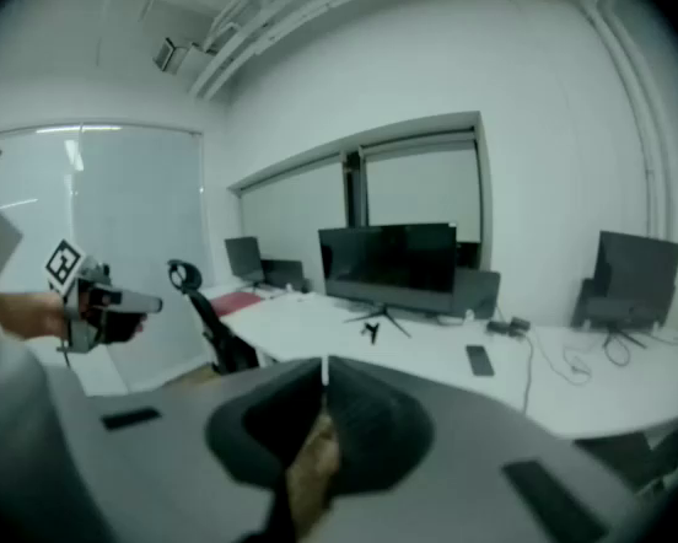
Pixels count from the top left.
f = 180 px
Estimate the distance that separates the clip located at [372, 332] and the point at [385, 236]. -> 16.5 in
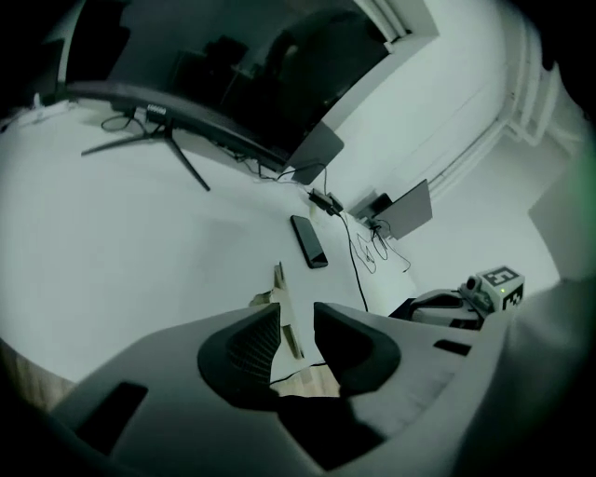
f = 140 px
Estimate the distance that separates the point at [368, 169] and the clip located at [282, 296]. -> 31.5 in
